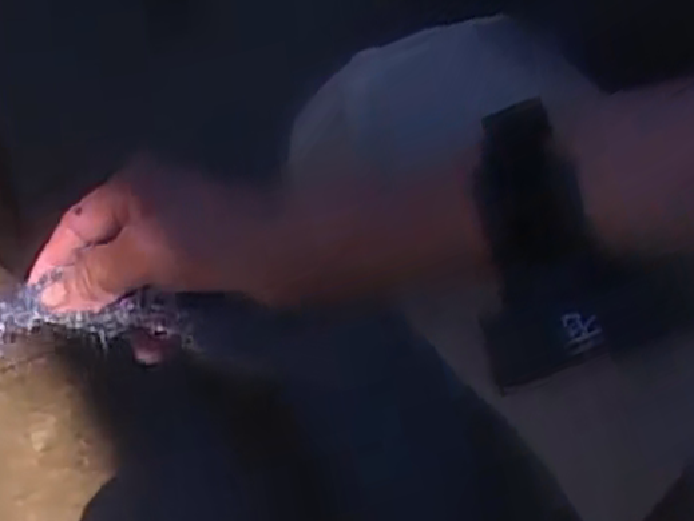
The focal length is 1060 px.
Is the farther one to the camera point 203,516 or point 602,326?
point 203,516

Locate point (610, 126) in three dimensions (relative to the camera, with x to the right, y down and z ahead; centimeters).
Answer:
(9.6, -5.0, 40.0)

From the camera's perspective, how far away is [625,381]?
0.43 meters

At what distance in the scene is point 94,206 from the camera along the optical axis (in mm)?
432

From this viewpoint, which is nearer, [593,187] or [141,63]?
[593,187]

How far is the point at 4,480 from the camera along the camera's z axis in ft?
2.65

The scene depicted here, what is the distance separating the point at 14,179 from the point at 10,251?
7.7cm

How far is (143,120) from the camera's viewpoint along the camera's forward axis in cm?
99.7

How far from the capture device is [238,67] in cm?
97.0

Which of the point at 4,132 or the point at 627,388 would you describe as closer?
the point at 627,388

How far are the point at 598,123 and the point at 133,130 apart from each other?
2.185 feet

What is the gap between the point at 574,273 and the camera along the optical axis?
0.41 meters

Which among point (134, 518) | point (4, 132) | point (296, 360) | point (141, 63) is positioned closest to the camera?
point (296, 360)

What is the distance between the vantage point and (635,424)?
43.6 centimetres

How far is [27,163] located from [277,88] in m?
0.26

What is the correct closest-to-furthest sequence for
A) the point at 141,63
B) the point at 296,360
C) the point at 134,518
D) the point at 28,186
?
the point at 296,360
the point at 134,518
the point at 141,63
the point at 28,186

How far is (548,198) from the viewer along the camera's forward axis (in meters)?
0.40

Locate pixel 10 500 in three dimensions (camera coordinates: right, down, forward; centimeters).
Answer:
(-25.7, 18.4, 80.1)

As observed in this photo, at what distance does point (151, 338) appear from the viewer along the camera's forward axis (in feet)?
1.43

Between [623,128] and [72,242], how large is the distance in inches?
8.84

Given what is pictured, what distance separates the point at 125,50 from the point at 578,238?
53.7 centimetres

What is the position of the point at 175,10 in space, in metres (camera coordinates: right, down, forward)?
(-0.129, -0.190, 0.790)

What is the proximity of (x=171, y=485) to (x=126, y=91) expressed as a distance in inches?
13.75
